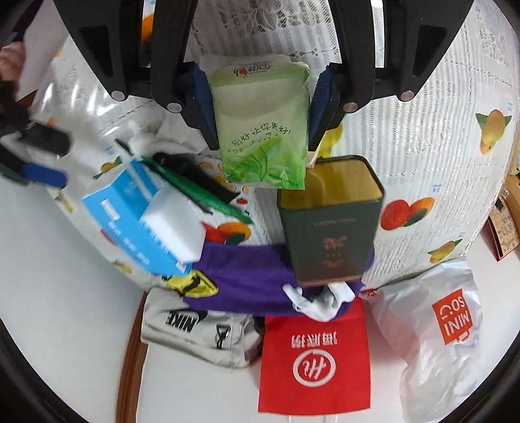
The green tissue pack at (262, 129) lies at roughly 10 centimetres from the camera.
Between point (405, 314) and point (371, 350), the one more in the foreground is point (405, 314).
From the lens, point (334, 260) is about 17 centimetres away.
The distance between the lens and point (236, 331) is 38 centimetres.
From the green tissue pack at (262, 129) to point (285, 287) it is 28 centimetres.
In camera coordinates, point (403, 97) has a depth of 6 centimetres.
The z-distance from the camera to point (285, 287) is 31 centimetres.
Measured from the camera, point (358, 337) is 30 centimetres away.
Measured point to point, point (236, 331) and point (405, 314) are 36 centimetres apart.
